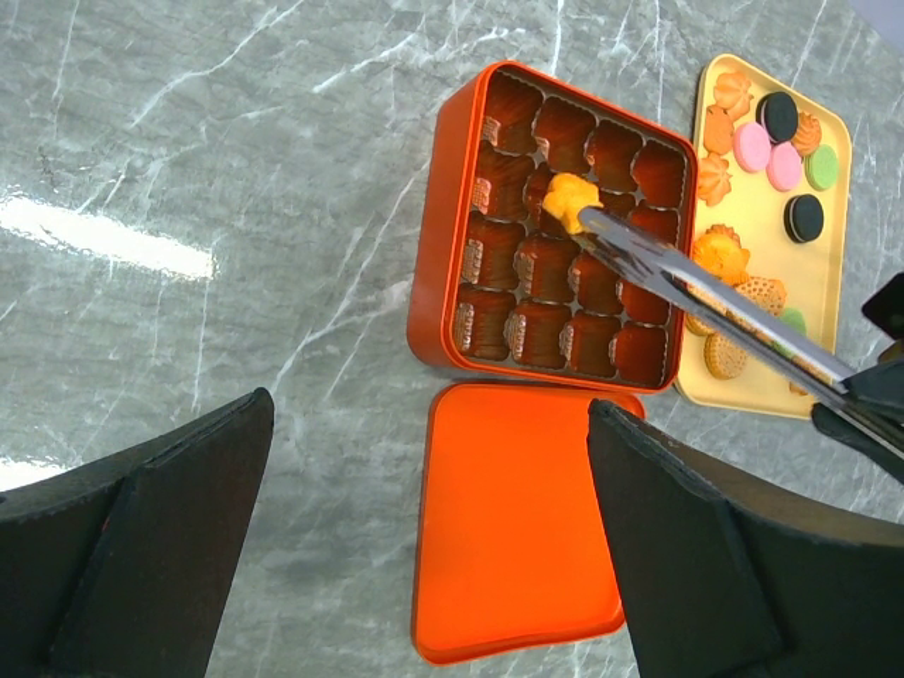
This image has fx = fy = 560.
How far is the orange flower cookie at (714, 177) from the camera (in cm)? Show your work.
Real size ≈ 4.3 cm
Edges: (714, 154), (714, 205)
Size in pixels = 205 − 154 = 51 px
Distance from the camera = focal length × real size ÷ size in pixels = 560 × 4.3 ÷ 51 = 47.2 cm
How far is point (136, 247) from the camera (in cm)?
28.9
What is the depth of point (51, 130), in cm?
27.2
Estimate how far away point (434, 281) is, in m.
0.330
